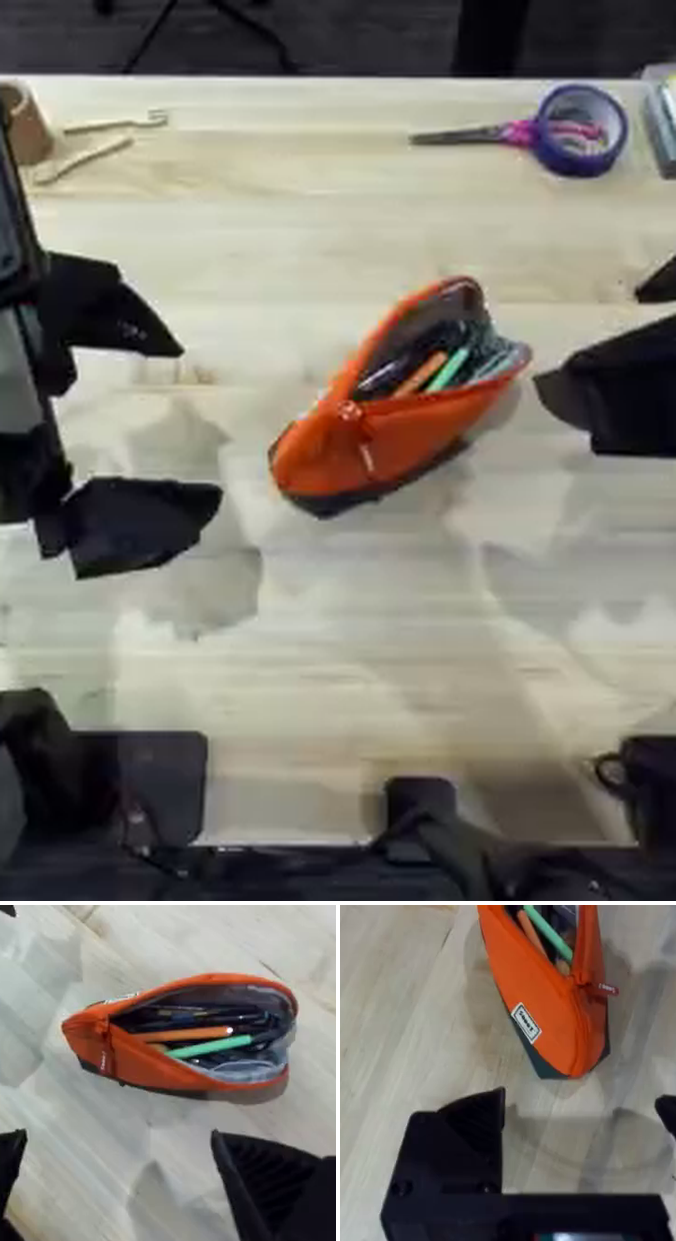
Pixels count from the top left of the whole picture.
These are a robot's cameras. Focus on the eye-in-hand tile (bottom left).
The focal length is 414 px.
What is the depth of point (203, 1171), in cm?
43.9
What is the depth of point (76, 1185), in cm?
47.3
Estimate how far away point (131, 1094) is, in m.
0.468
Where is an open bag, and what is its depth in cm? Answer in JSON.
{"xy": [143, 1048], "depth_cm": 37.8}
